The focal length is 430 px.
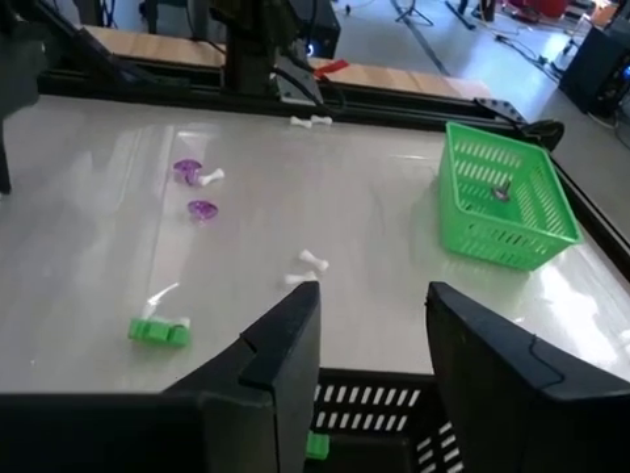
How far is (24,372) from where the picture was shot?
0.25m

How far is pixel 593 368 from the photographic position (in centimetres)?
6.3

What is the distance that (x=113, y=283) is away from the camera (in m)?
0.30

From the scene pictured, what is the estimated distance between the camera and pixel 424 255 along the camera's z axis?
0.37m

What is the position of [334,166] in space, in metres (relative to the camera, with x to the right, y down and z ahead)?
(0.021, -0.073, 0.446)

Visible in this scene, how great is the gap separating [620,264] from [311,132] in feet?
1.16

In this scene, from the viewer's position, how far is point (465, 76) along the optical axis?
9.674 ft

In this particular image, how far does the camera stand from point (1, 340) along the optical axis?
0.26 meters

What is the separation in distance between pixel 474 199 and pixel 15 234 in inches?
16.36

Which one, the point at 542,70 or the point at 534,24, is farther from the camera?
the point at 534,24

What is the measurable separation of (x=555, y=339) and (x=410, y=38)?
3436mm

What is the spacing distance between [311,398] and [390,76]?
632mm

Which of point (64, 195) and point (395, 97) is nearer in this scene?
point (64, 195)

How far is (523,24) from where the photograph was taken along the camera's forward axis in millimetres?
4034

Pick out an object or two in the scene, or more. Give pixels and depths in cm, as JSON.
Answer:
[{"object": "black basket", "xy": [429, 444], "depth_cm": 23.4}]

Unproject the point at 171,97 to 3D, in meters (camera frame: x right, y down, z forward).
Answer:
(-0.153, -0.149, 0.466)

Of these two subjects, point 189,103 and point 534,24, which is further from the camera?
point 534,24

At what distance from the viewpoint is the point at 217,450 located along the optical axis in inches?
1.47
